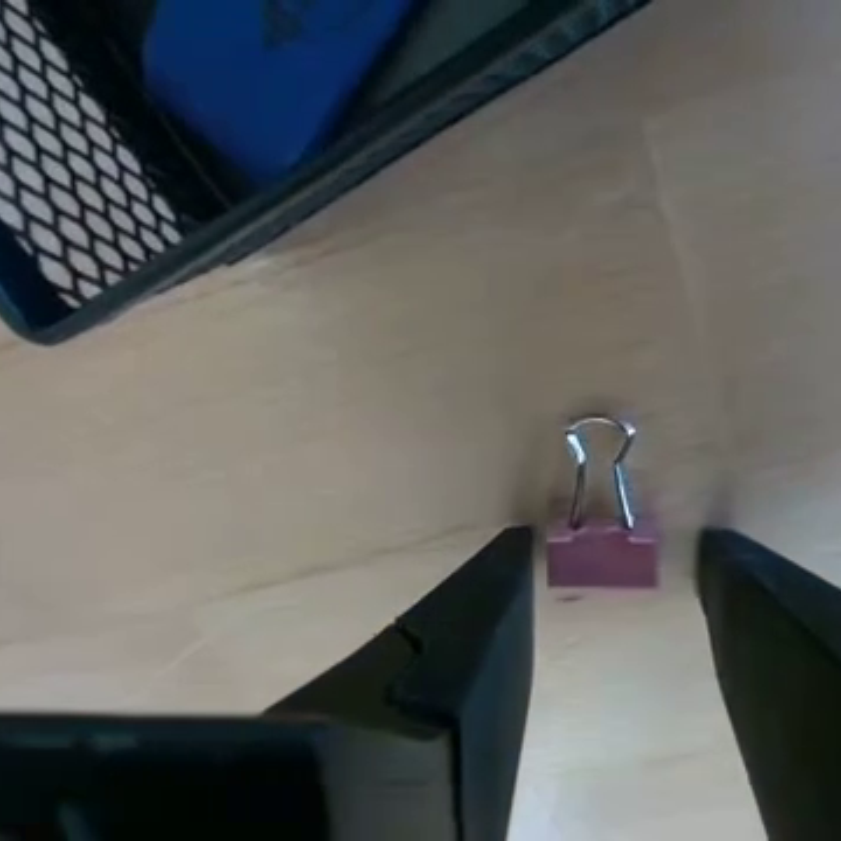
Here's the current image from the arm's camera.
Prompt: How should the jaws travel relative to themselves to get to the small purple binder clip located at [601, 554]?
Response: It needs 0.1 cm to the left, 0.8 cm up and 1.2 cm back.

